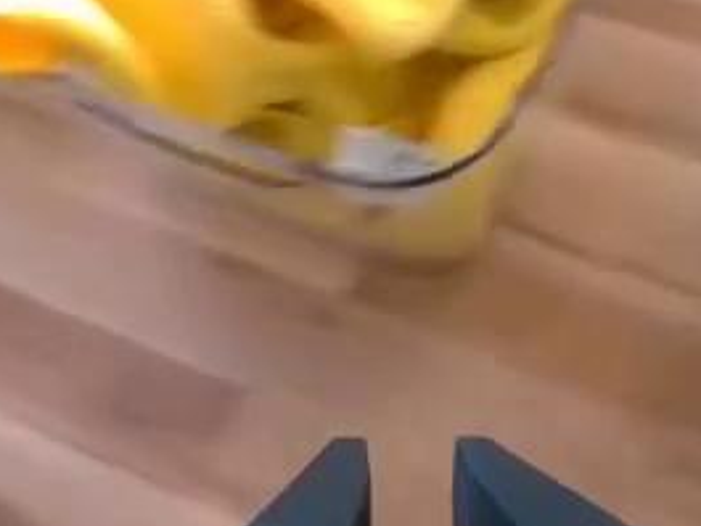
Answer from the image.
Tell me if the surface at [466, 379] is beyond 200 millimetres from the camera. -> yes
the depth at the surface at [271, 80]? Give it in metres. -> About 0.240 metres from the camera.
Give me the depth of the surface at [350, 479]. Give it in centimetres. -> The surface at [350, 479] sits about 8.9 centimetres away.
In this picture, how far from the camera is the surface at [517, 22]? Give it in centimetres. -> I'd say 26.1 centimetres.
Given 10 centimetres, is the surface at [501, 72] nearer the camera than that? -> no
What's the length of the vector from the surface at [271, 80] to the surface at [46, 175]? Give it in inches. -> About 5.7 inches, straight-line.
